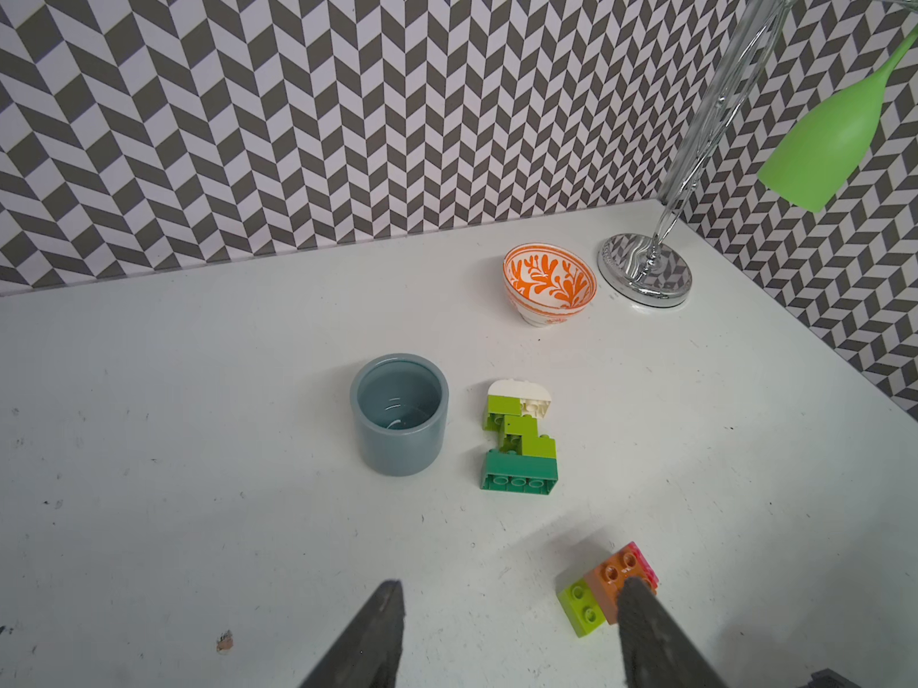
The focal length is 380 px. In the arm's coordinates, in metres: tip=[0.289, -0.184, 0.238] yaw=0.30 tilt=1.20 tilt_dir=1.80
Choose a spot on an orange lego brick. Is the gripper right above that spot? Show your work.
Orange lego brick: pixel (628, 565)
Spot straight below the gripper: (434, 679)
Offset right in the image ~ 0.132 m
Offset up in the image ~ 0.062 m
Image right, in the arm's axes = (cos(yaw), sin(yaw)) = (cos(0.30), sin(0.30)) = (0.955, 0.296)
Image up, in the arm's axes = (-sin(yaw), cos(yaw)) = (-0.296, 0.955)
Move = offset right * image right + offset up * image up = 0.132 * (0.955, 0.296) + 0.062 * (-0.296, 0.955) = (0.108, 0.098) m
Goal = tip + move = (0.289, -0.184) + (0.108, 0.098) = (0.397, -0.086) m
Distance to move = sqrt(0.108**2 + 0.098**2) = 0.146 m
Lined up (within 0.02 m)? 0.146 >= 0.02, so no
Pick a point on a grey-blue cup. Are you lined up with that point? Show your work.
Grey-blue cup: pixel (399, 388)
Spot straight below the gripper: (434, 679)
Offset right in the image ~ -0.053 m
Offset up in the image ~ 0.193 m
Image right, in the arm's axes = (cos(yaw), sin(yaw)) = (cos(0.30), sin(0.30)) = (0.955, 0.296)
Image up, in the arm's axes = (-sin(yaw), cos(yaw)) = (-0.296, 0.955)
Move = offset right * image right + offset up * image up = -0.053 * (0.955, 0.296) + 0.193 * (-0.296, 0.955) = (-0.108, 0.169) m
Goal = tip + move = (0.289, -0.184) + (-0.108, 0.169) = (0.181, -0.015) m
Distance to move = sqrt((-0.108)**2 + 0.169**2) = 0.201 m
Lined up (within 0.02 m)? 0.201 >= 0.02, so no
